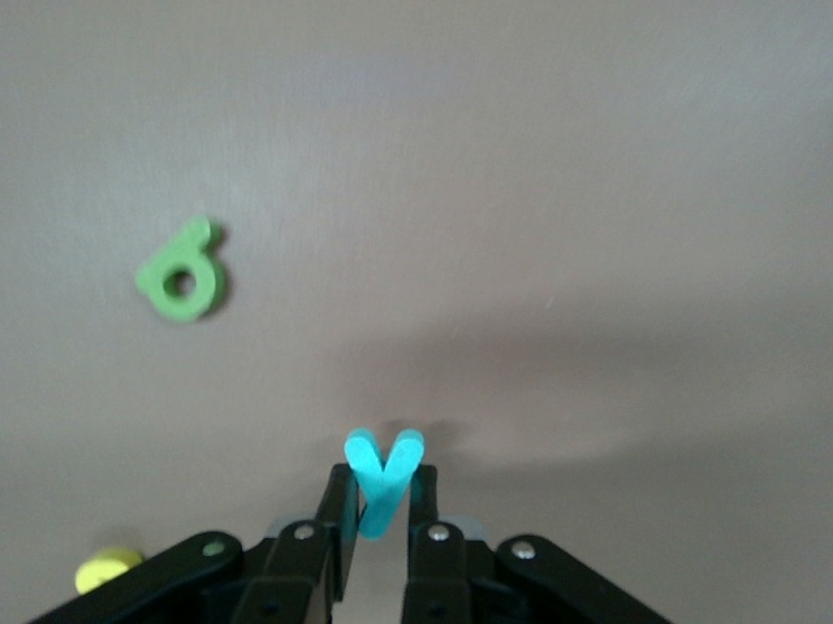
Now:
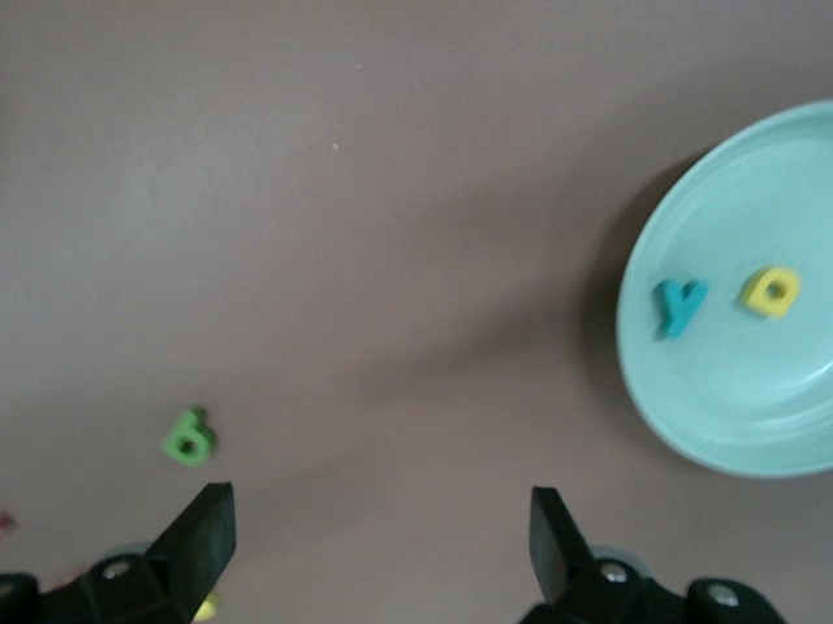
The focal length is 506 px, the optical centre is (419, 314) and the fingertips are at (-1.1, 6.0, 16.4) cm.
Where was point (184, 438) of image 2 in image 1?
[180, 266]
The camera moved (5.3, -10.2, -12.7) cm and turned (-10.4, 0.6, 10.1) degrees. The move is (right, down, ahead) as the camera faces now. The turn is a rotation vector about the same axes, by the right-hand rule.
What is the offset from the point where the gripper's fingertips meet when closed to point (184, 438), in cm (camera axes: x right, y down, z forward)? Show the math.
Same point in image 1: (180, 266)
Lens distortion: small
Corrected for the turn = (180, 266) rotated by (10.4, -0.6, -10.1) degrees = (154, 216)
Parallax in y = 216 - 438 = -222 px
Pixels from centre = 216 - 314 = -98 px
Depth = (focal length · move down - pixels from centre · move ahead) / parallax = (506 · (-10.2) - (-98) · (-12.7)) / (-222) = (-5161.2 - 1244.6) / (-222) = -6405.8 / (-222) = 28.9 cm
Right of the camera ≈ -13.5 cm
Down from the camera ≈ 7.2 cm
From the fingertips = (right, down, depth) - fingertips = (-13.5, 7.2, 28.9) - (-1.1, 6.0, 16.4) = (-12.4, 1.2, 12.5) cm
Between the fingers? no
